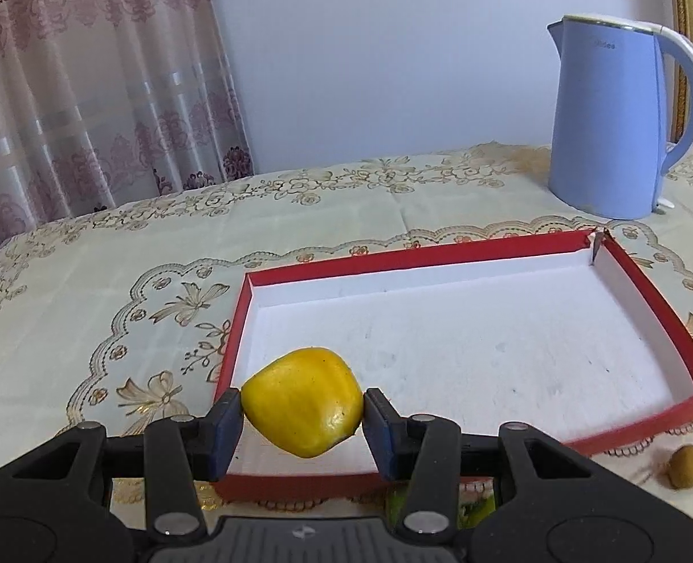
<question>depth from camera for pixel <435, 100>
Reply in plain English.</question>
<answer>From where the picture was taken, pixel <435, 100> is about 44.4in away.</answer>
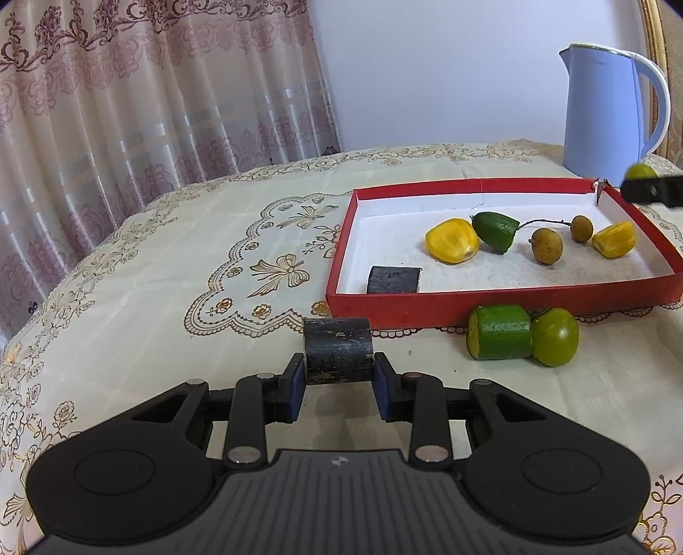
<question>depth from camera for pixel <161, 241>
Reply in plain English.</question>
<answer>From where the picture was taken, pixel <161, 241> is about 17.5in away.</answer>
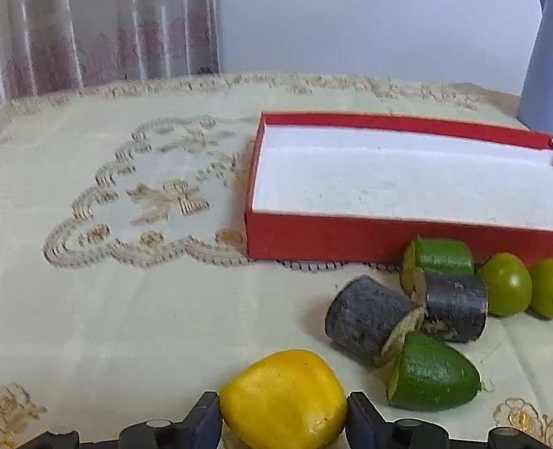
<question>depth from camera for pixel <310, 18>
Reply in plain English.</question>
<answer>From where the picture was taken, pixel <310, 18> is about 49.2in away.</answer>
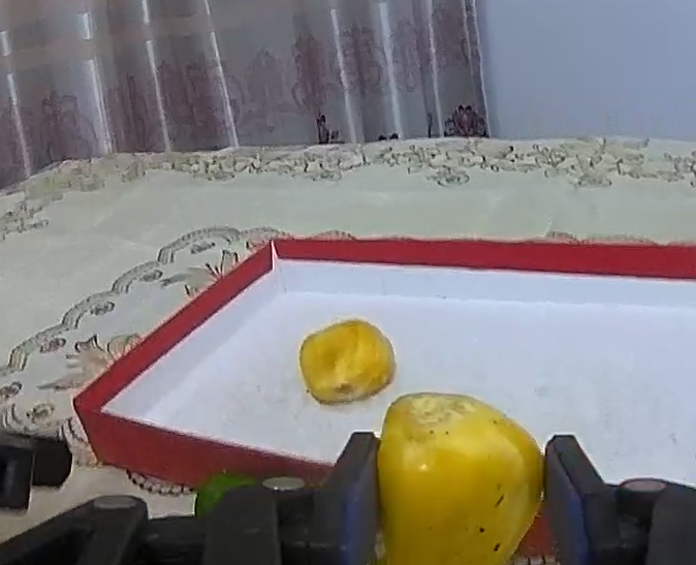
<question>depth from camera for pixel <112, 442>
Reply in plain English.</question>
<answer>From where the picture was taken, pixel <112, 442> is about 13.0in away.</answer>
